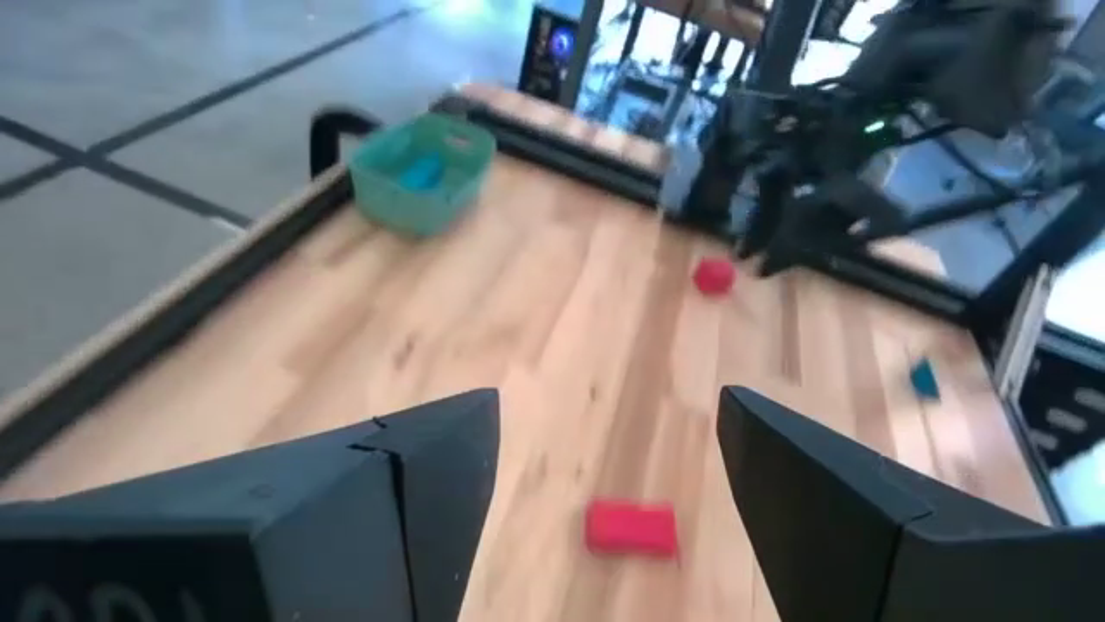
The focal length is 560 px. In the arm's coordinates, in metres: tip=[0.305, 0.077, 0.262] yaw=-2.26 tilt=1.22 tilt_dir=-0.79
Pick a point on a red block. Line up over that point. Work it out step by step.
Red block: pixel (631, 527)
Where the gripper would land: below the picture
Offset right in the picture ≈ 0.104 m
Offset up in the picture ≈ 0.123 m
Picture right, in the arm's axes = (cos(yaw), sin(yaw)) = (cos(-2.26), sin(-2.26)) = (-0.636, -0.772)
Picture up, in the arm's axes = (-sin(yaw), cos(yaw)) = (0.772, -0.636)
Move = offset right × picture right + offset up × picture up = 0.104 × (-0.636, -0.772) + 0.123 × (0.772, -0.636) = (0.029, -0.159) m
New position = tip + move = (0.305, 0.077) + (0.029, -0.159) = (0.334, -0.082) m
Distance to move = √(0.029² + (-0.159)²) = 0.162 m
Already lined up (within 0.02 m)? 0.162 ≥ 0.02, so no
